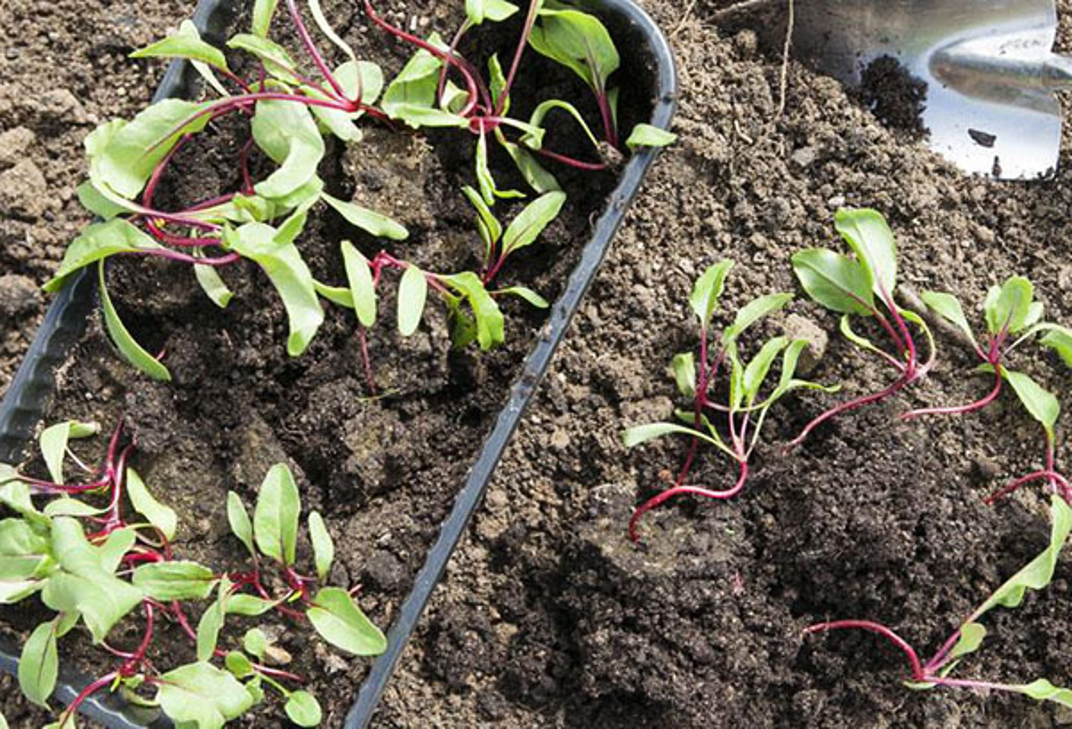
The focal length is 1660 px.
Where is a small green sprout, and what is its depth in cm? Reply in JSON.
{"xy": [740, 383], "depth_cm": 60.0}
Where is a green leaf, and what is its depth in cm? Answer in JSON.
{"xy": [284, 277], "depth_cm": 51.4}
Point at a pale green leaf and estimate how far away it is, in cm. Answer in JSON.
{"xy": [125, 336], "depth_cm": 53.4}
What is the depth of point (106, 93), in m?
0.678
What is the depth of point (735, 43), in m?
0.662
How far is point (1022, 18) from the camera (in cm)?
66.4
